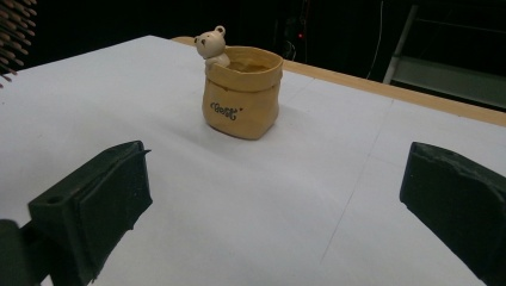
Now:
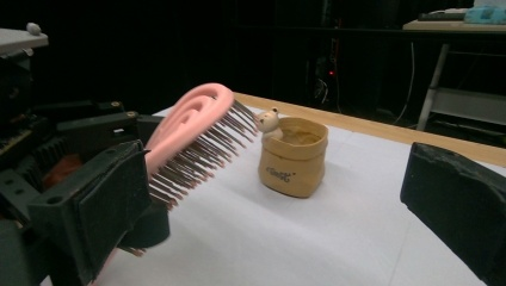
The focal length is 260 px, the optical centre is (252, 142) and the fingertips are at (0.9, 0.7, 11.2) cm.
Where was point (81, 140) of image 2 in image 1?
out of view
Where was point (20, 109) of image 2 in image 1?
out of view
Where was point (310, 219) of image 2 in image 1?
[257, 162]
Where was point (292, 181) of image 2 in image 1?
[239, 119]
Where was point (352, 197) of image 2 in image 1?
[307, 140]
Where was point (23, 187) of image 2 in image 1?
out of view
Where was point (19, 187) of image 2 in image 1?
out of view
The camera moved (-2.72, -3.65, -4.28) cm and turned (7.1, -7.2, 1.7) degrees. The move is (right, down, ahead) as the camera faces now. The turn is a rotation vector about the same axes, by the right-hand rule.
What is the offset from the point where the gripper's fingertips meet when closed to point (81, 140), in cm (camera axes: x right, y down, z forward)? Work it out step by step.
Same point in image 1: out of view, so can't triangulate
Depth by eye ~ 16.3 cm
Right of the camera = (x - centre x) * depth / focal length = (81 - 252) * 16.3 / 260 = -10.7 cm
Down from the camera = (y - centre y) * depth / focal length = (140 - 142) * 16.3 / 260 = -0.1 cm
Offset = (right, down, depth) - fingertips = (-10.7, -0.1, 16.3) - (0.9, 0.7, 11.2) = (-11.6, -0.8, 5.1) cm
If I closed now, would that point be between the fingertips? no
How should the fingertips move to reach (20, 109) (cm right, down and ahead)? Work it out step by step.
Same point in image 1: out of view, so can't triangulate
Depth by eye ~ 14.7 cm
Right of the camera = (x - centre x) * depth / focal length = (20 - 252) * 14.7 / 260 = -13.1 cm
Down from the camera = (y - centre y) * depth / focal length = (109 - 142) * 14.7 / 260 = -1.9 cm
Offset = (right, down, depth) - fingertips = (-13.1, -1.9, 14.7) - (0.9, 0.7, 11.2) = (-14.0, -2.6, 3.5) cm
If I closed now, would that point be between the fingertips? no
